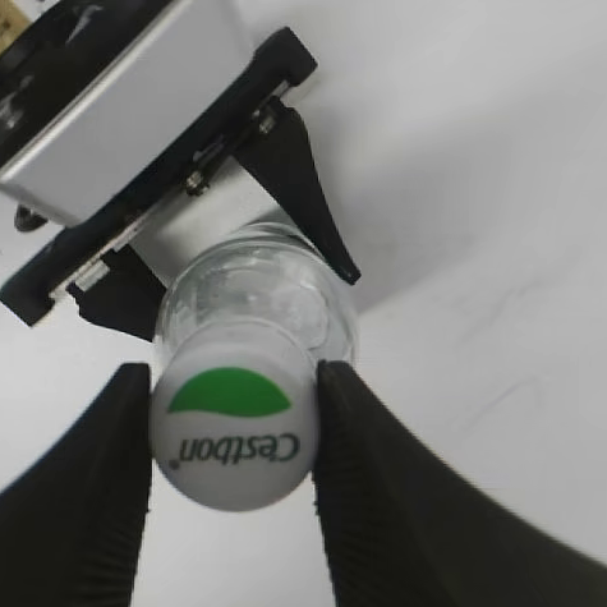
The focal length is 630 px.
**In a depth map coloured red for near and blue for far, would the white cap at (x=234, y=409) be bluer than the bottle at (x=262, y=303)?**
No

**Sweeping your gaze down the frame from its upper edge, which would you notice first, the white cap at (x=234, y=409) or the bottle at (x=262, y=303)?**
The bottle

